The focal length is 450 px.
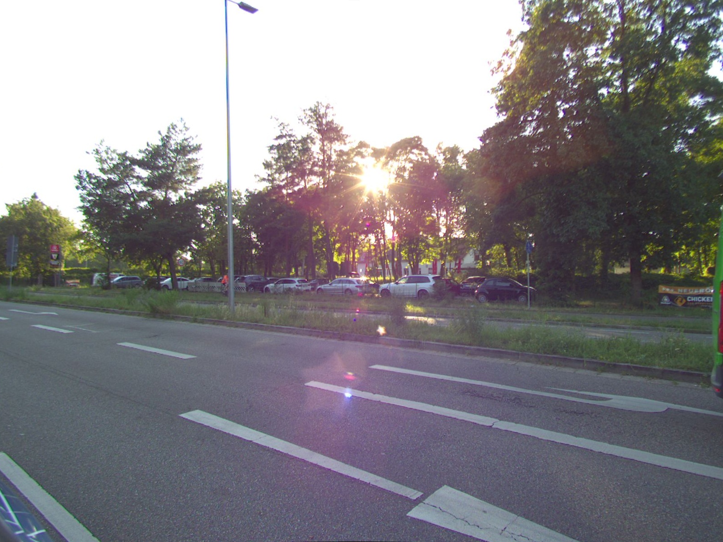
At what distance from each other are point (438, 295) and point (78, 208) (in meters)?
30.7

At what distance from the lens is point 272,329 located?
11.5 m

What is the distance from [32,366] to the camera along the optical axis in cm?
746

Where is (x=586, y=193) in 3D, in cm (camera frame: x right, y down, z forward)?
(967, -325, 1950)

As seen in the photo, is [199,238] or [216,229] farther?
[216,229]

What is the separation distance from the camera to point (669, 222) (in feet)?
72.1

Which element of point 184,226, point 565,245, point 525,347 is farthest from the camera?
point 184,226

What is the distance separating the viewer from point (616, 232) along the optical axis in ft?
69.9

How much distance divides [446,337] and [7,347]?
935 centimetres

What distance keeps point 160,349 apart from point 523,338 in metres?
7.07

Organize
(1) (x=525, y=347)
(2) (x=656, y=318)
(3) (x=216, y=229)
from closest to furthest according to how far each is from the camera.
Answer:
1. (1) (x=525, y=347)
2. (2) (x=656, y=318)
3. (3) (x=216, y=229)

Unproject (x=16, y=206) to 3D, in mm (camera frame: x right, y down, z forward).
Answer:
(-52576, -9596, 68150)

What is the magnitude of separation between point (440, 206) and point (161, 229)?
29513 mm

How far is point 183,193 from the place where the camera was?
4062 centimetres

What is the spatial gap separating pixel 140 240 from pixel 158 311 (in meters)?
22.4

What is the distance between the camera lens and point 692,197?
1975 centimetres

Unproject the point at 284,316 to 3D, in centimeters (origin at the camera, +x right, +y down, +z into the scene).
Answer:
(-230, 131, 1330)

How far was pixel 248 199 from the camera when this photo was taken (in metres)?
56.1

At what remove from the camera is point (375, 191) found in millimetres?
46027

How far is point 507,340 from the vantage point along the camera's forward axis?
8.37 meters

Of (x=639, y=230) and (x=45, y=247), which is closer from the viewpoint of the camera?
(x=639, y=230)

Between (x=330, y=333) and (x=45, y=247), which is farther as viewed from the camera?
(x=45, y=247)

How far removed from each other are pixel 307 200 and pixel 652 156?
118 ft
